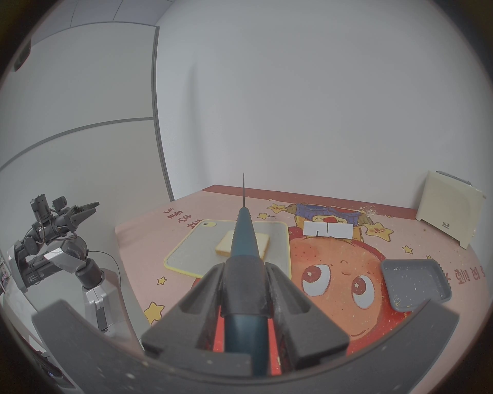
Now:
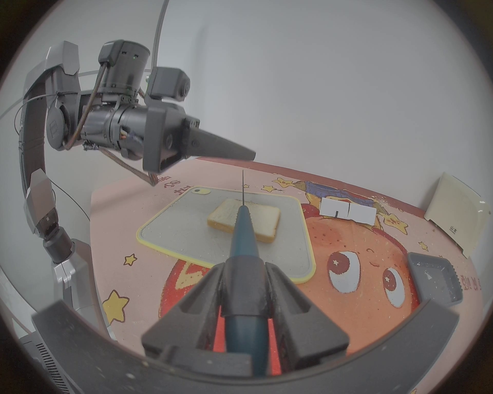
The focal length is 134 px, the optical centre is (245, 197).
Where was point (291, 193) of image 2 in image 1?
[282, 218]
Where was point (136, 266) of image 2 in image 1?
[167, 285]
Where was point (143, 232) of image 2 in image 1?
[169, 260]
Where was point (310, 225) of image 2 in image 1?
[293, 245]
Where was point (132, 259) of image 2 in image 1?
[163, 280]
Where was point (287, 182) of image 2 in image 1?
[280, 207]
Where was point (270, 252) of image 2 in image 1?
hidden
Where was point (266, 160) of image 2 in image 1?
[263, 187]
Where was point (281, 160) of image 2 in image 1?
[276, 185]
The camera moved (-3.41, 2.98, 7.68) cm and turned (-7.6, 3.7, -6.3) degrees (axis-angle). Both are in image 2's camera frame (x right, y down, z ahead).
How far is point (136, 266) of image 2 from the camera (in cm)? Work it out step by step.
In image 1: (167, 285)
Lens distortion: too large to triangulate
Estimated depth ~ 12.5 cm
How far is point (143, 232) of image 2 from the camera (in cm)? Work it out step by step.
In image 1: (169, 260)
Lens distortion: too large to triangulate
Estimated depth ~ 17.6 cm
